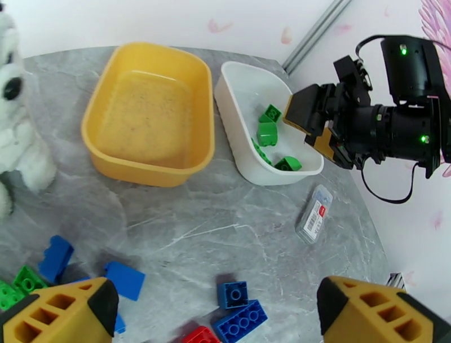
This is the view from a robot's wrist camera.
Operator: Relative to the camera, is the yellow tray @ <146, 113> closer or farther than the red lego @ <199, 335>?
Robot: Farther
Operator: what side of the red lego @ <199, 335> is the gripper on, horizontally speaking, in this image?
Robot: Right
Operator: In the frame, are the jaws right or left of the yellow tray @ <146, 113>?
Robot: Right
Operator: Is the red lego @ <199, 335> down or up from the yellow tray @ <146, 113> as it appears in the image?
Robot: Down
